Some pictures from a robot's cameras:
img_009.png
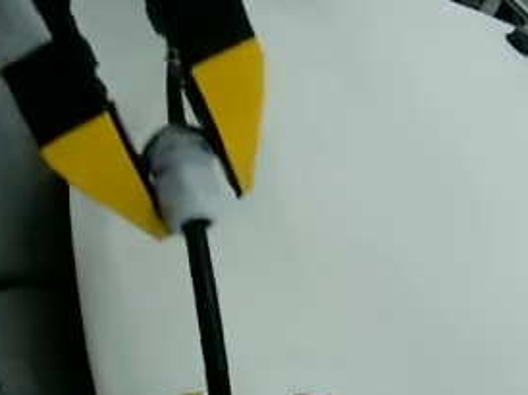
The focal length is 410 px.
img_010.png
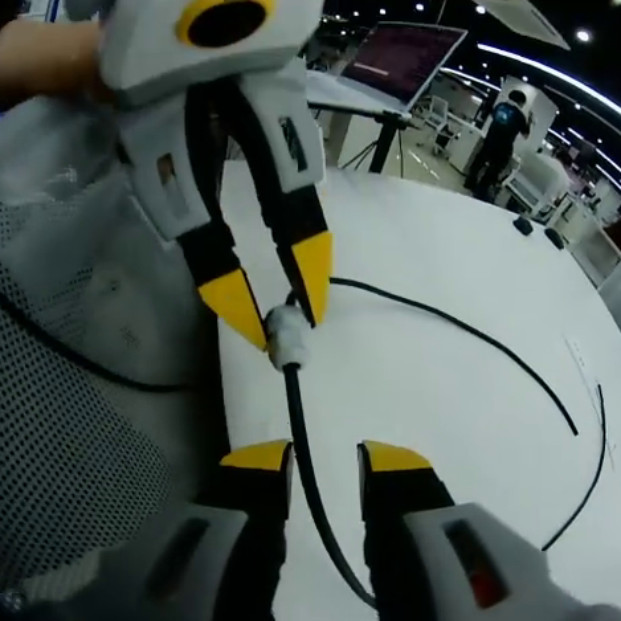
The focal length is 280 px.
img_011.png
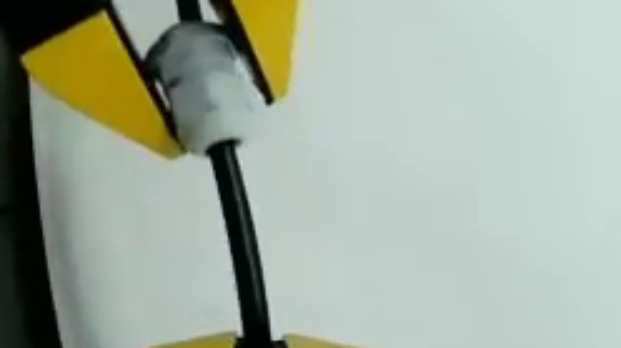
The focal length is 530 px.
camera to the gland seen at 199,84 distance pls It's roughly 11.8 cm from the lens.
